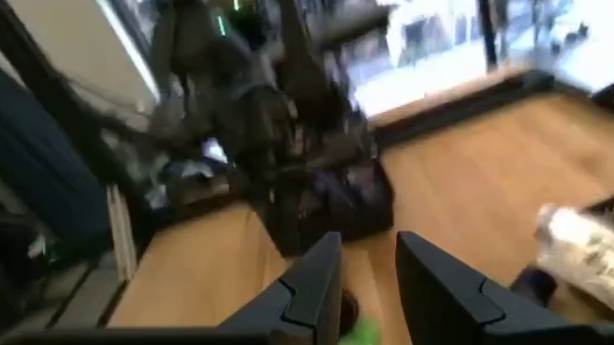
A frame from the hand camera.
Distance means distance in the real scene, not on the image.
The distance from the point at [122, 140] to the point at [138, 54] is 308.4 cm.
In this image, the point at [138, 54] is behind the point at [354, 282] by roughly 292.5 cm.
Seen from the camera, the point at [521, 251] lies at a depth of 35.2 cm.
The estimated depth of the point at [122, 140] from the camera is 62.1 cm.
